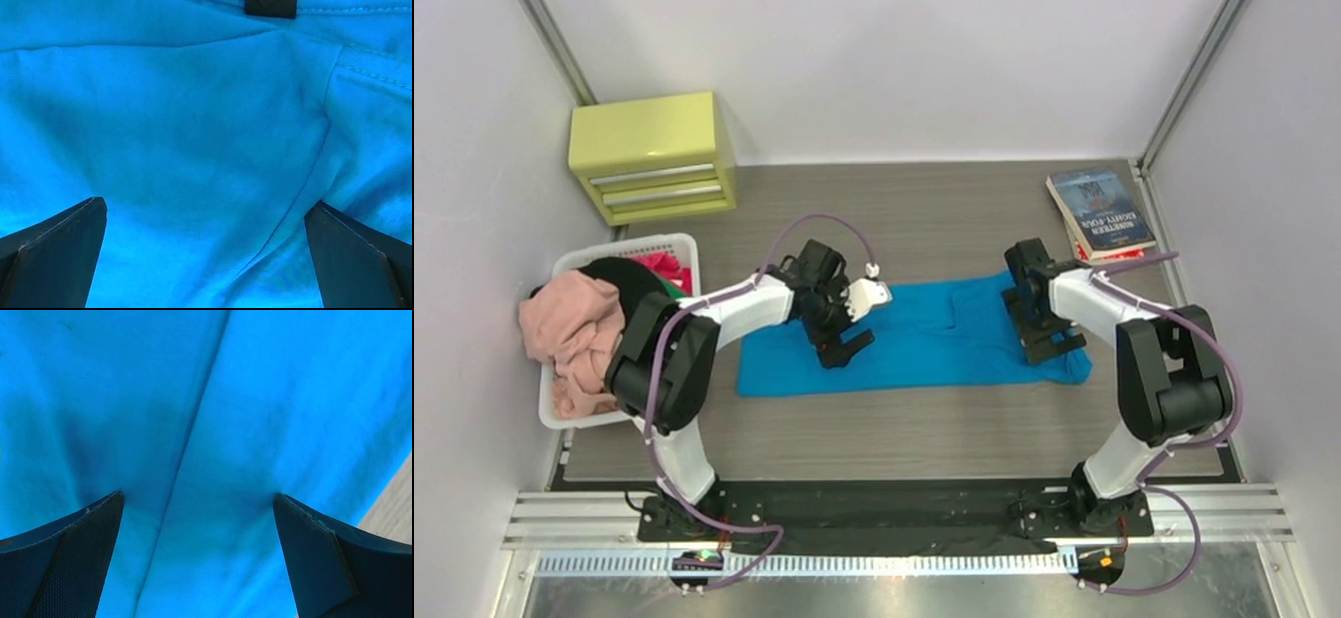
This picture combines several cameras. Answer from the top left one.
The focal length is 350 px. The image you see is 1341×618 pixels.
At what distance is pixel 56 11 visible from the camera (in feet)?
0.451

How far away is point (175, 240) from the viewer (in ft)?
0.557

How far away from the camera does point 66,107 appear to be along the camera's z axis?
15.6cm

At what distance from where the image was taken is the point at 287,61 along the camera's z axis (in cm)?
13.0

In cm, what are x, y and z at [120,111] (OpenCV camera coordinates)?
(-3.7, -1.8, 15.1)

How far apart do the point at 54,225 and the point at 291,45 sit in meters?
0.102

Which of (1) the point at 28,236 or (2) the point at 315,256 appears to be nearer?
(1) the point at 28,236

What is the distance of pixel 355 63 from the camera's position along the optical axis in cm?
12.3

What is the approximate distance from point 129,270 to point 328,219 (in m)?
0.110

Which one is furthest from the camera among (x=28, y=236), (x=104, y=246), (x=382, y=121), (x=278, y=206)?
(x=104, y=246)

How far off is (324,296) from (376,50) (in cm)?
9.0

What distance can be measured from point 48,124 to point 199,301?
0.382ft

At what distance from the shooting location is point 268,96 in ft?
0.459

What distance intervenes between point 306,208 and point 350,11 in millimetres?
79

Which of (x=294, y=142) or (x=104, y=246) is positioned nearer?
(x=294, y=142)

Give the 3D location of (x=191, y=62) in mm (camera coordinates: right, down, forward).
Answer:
(-6, -36, 137)

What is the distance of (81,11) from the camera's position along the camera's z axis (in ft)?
0.444

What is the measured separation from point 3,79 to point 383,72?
0.156 m

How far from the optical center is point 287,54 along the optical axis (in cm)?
12.9

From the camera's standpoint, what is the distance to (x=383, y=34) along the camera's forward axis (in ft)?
0.387

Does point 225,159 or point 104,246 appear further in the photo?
point 104,246

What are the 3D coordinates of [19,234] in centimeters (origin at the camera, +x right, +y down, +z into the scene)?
(-5.5, 2.4, 10.1)

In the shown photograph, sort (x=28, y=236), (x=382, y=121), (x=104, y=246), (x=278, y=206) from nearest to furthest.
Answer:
(x=28, y=236) → (x=382, y=121) → (x=278, y=206) → (x=104, y=246)
